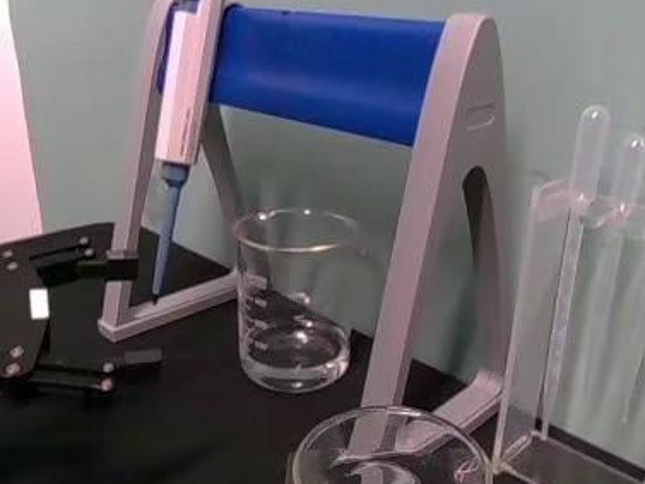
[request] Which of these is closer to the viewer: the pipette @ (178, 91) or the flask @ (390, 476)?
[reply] The flask.
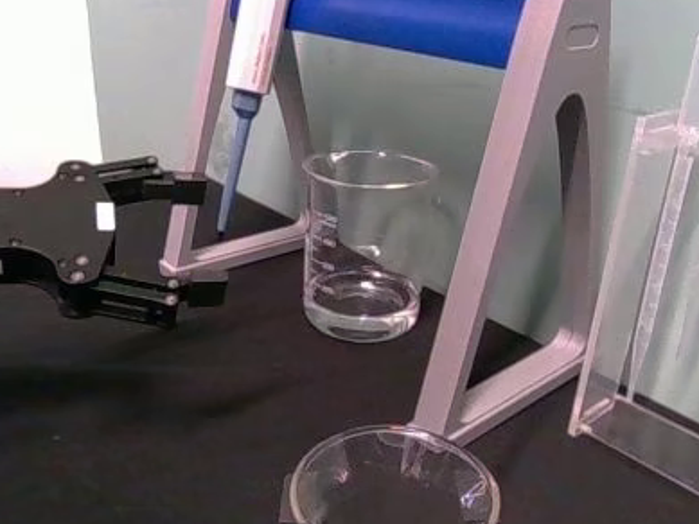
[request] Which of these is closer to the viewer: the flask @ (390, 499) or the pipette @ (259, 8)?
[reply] The flask.
